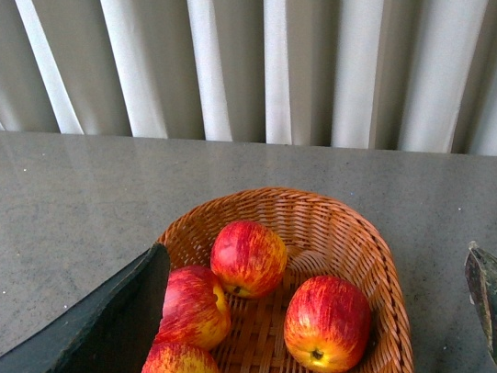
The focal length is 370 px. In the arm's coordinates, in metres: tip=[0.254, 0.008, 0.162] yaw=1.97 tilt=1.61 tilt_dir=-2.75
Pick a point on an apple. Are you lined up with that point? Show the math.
Apple: at (327, 326)
Going straight down, the gripper lands: below the image
Gap right in the image ≈ 0.030 m
Gap up in the image ≈ 0.109 m
Image right, in the arm's axes = (cos(yaw), sin(yaw)) = (cos(1.97), sin(1.97)) = (-0.389, 0.921)
Image up, in the arm's axes = (-sin(yaw), cos(yaw)) = (-0.921, -0.389)
Move = gap right × image right + gap up × image up = 0.030 × (-0.389, 0.921) + 0.109 × (-0.921, -0.389) = (-0.112, -0.015) m
Target = tip + move = (0.254, 0.008) + (-0.112, -0.015) = (0.142, -0.007) m
Length of the move = √((-0.112)² + (-0.015)²) = 0.113 m
Lined up (within 0.02 m)? 0.113 ≥ 0.02, so no
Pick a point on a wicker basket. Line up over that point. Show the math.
Wicker basket: at (327, 236)
Going straight down, the gripper lands: below the image
Gap right in the image ≈ 0.049 m
Gap up in the image ≈ 0.261 m
Image right, in the arm's axes = (cos(yaw), sin(yaw)) = (cos(1.97), sin(1.97)) = (-0.389, 0.921)
Image up, in the arm's axes = (-sin(yaw), cos(yaw)) = (-0.921, -0.389)
Move = gap right × image right + gap up × image up = 0.049 × (-0.389, 0.921) + 0.261 × (-0.921, -0.389) = (-0.259, -0.056) m
Target = tip + move = (0.254, 0.008) + (-0.259, -0.056) = (-0.005, -0.048) m
Length of the move = √((-0.259)² + (-0.056)²) = 0.265 m
Lined up to begin with (within 0.02 m)? 0.265 ≥ 0.02, so no
